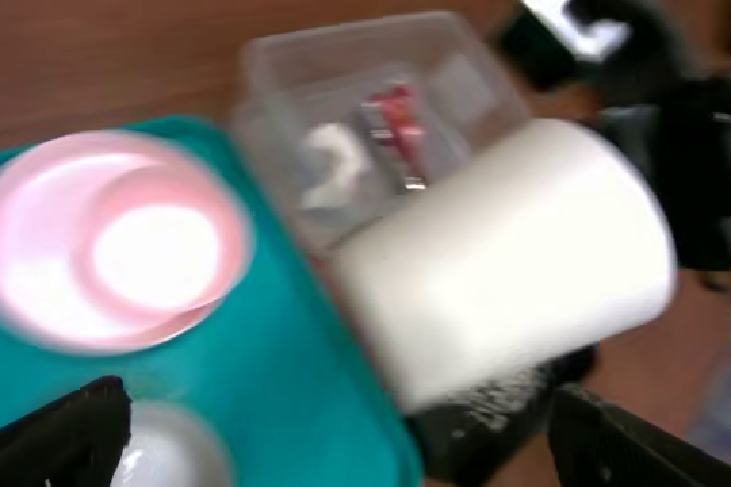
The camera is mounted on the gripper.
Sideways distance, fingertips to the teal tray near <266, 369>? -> Should be 6.3 centimetres to the left.
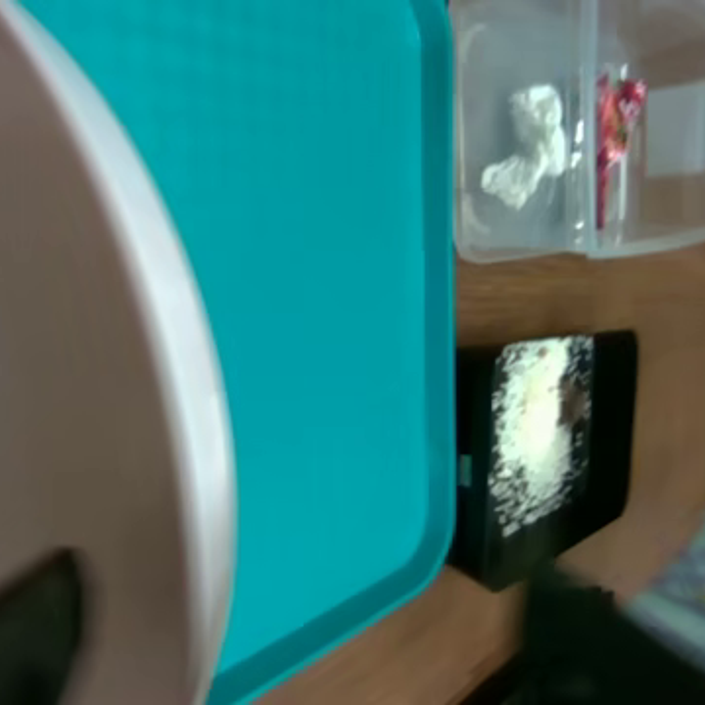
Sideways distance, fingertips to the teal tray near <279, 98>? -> Should be 1.4 centimetres to the left.
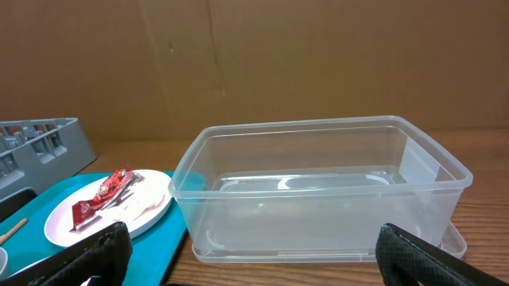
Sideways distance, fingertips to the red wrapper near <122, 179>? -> Should be 22.7 centimetres to the left.
